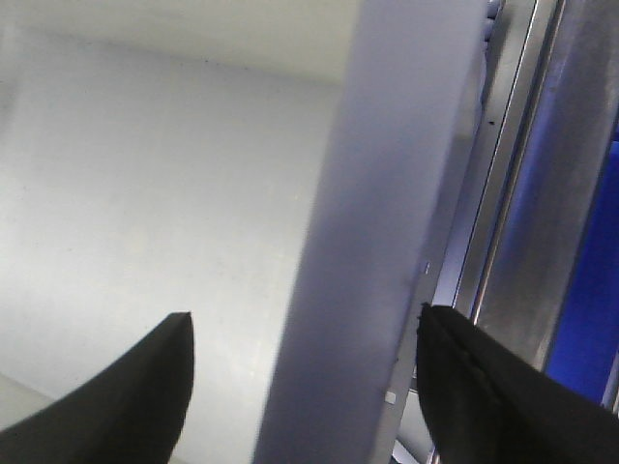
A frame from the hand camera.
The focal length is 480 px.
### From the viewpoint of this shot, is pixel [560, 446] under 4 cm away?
no

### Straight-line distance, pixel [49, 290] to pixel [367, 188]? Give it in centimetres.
32.5 cm or so.

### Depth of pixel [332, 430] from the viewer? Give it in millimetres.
About 84 mm from the camera.

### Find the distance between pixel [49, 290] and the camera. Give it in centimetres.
34.2 cm from the camera.

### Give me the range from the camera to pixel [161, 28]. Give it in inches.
I'd say 10.7 in.

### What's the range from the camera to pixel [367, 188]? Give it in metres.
Maybe 0.088 m.

